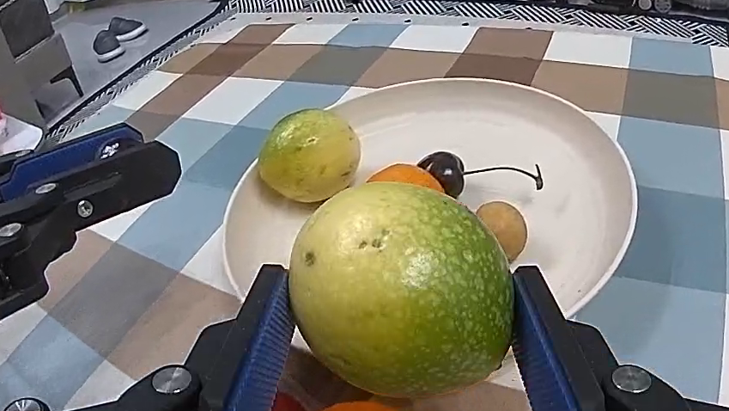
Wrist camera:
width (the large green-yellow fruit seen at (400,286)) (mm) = 47
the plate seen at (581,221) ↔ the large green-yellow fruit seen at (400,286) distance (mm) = 166
